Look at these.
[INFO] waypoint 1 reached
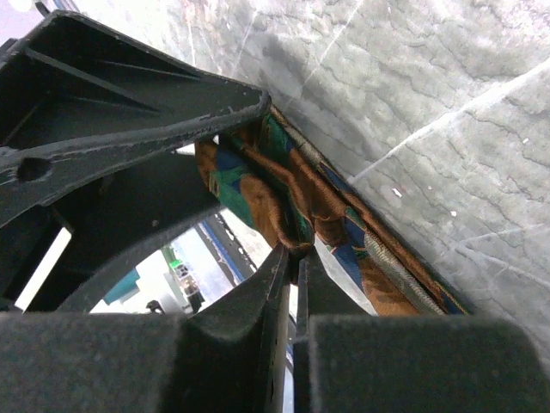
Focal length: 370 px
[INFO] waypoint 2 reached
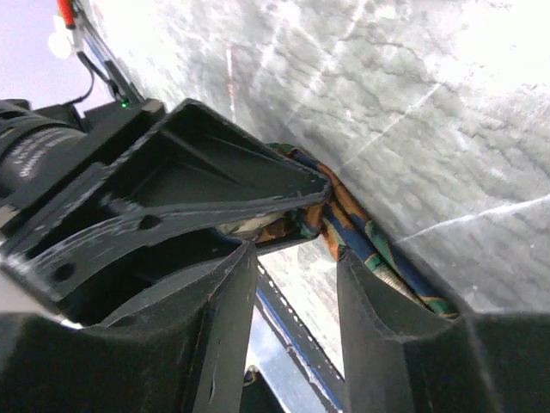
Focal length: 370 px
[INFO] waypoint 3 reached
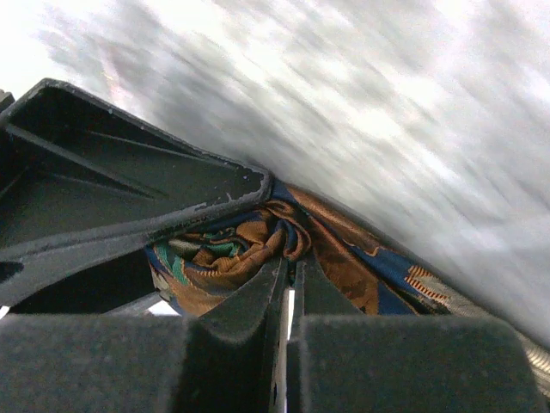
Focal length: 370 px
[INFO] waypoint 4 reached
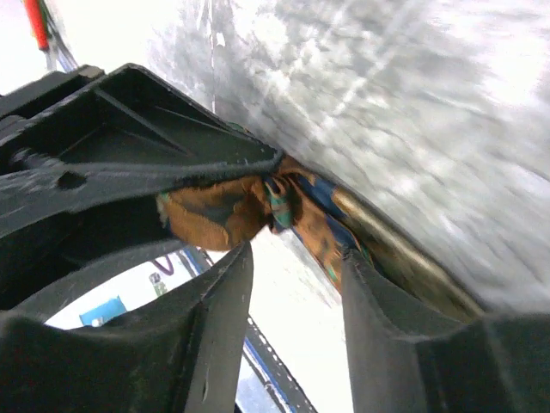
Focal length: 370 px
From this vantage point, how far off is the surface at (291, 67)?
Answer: 138 millimetres.
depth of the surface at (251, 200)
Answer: 168 millimetres.
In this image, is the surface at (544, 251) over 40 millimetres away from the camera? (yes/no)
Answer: Yes.
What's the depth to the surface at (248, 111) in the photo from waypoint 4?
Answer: 182 millimetres.
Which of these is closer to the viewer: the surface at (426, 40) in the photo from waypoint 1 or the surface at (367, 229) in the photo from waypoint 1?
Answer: The surface at (426, 40) in the photo from waypoint 1.
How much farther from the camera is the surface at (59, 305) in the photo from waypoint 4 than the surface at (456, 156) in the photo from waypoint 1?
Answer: 76 millimetres.
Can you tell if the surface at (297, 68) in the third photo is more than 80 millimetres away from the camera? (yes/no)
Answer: Yes.
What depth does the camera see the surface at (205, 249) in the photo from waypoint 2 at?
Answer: 180 millimetres.
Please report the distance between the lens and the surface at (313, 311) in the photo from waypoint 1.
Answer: 80 millimetres.
